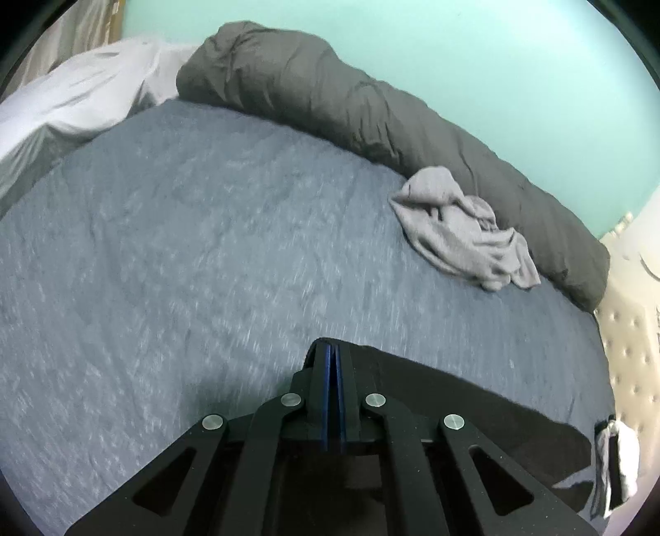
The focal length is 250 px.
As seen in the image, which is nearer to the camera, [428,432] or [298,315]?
[428,432]

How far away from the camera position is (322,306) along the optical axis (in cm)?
30.3

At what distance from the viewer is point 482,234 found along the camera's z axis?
43.4 centimetres

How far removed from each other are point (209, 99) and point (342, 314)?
0.60m

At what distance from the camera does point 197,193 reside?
324 millimetres

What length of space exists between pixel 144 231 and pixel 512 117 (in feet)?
3.65

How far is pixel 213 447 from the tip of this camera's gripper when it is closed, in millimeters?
84

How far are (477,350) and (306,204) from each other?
1.227 ft

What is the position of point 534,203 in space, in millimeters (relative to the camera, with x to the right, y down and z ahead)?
(691, -265, 628)

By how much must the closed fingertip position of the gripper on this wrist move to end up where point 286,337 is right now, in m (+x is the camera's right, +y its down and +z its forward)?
(-0.047, 0.025, 0.132)

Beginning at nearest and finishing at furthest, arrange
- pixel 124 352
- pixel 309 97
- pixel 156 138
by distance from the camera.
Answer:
pixel 124 352 < pixel 156 138 < pixel 309 97

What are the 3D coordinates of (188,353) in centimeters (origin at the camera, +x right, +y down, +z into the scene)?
(-13.7, 6.9, 20.9)

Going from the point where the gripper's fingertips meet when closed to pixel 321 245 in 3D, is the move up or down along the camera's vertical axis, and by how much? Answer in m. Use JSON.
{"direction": "up", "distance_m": 0.085}

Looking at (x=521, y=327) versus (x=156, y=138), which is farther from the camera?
(x=521, y=327)

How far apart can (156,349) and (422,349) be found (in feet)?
1.05

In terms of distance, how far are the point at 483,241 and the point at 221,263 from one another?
18.02 inches

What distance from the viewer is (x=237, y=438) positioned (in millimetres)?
63

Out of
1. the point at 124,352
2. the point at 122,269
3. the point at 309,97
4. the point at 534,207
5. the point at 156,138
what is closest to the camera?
the point at 124,352

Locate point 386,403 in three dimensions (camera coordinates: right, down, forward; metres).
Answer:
(0.019, 0.041, 0.077)

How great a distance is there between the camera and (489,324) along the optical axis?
416 millimetres

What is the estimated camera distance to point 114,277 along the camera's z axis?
0.21 m

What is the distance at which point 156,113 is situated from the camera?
0.39 metres

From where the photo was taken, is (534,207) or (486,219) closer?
(486,219)

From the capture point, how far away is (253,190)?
14.61 inches

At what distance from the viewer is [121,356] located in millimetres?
173

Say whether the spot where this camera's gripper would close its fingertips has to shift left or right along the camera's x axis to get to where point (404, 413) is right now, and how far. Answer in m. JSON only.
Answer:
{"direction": "right", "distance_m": 0.024}

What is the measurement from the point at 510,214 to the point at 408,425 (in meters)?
0.76
